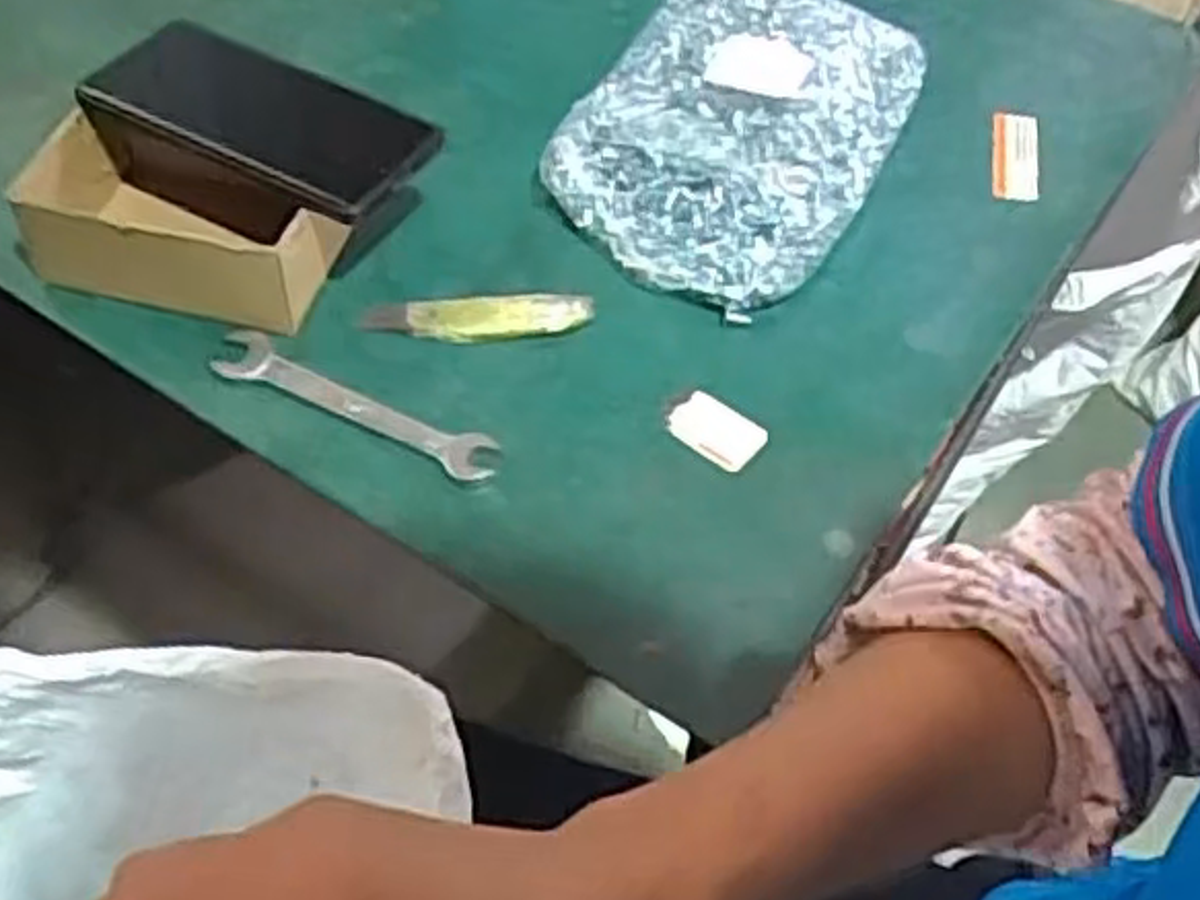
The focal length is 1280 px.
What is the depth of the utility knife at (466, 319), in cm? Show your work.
Edge pixels: (365, 326), (594, 311)
True size parallel to the image plane ≈ 11.0 cm
Size in pixels = √((594 − 365)² + (326 − 311)²) = 229 px
Distance = focal length × true size ÷ size in pixels = 1280 × 11.0 ÷ 229 = 61.5 cm
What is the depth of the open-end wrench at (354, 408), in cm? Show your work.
Edge pixels: (222, 348), (495, 469)
True size parallel to the image plane ≈ 13.1 cm
Size in pixels = √((495 − 222)² + (469 − 348)²) = 299 px
Distance = focal length × true size ÷ size in pixels = 1280 × 13.1 ÷ 299 = 56.1 cm
